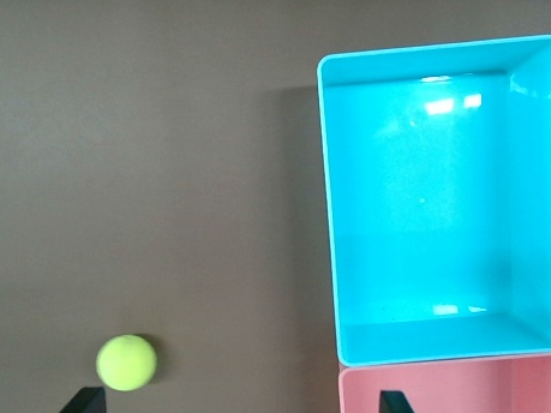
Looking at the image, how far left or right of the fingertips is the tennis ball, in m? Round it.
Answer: 0.17 meters to the left
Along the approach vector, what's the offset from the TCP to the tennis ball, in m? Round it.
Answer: Roughly 0.38 meters
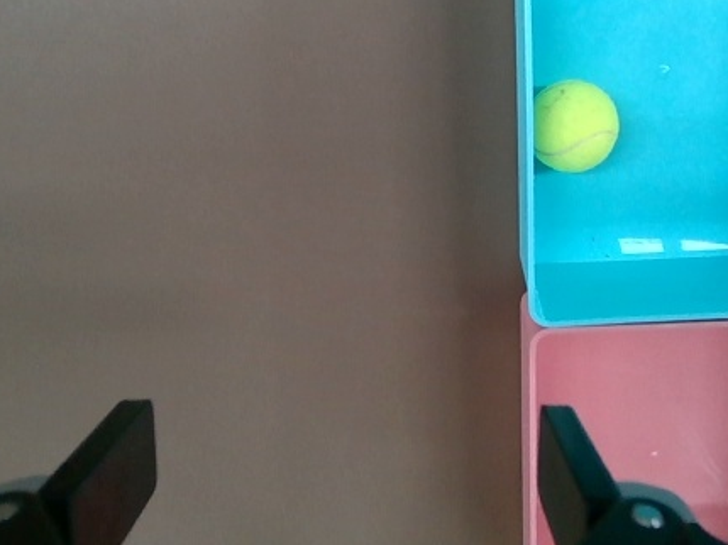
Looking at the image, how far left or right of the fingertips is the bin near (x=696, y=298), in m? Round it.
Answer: 0.22 meters to the right
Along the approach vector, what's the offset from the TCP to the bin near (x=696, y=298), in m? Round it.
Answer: Roughly 0.29 meters
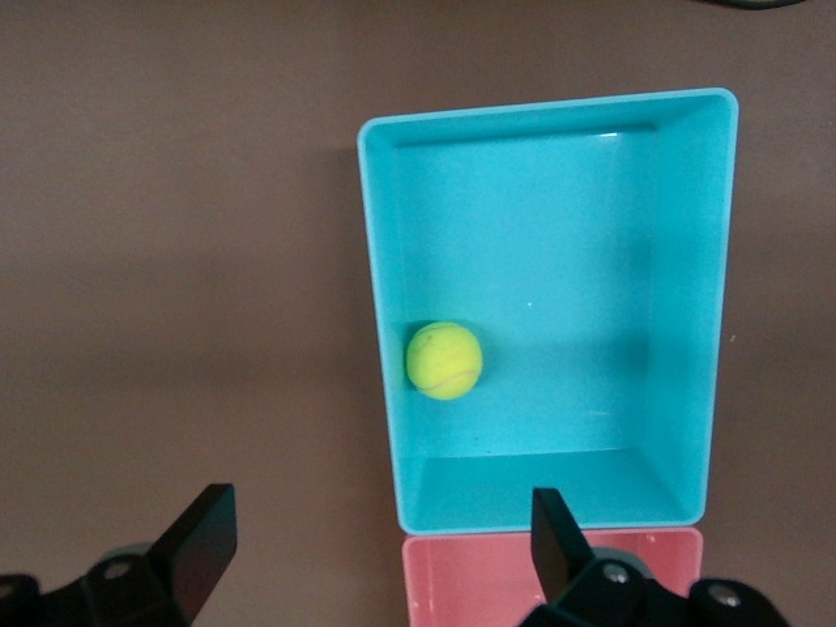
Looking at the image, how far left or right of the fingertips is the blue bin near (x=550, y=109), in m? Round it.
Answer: 0.09 meters to the right
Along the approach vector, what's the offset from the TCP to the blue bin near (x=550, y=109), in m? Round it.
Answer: Roughly 0.18 meters
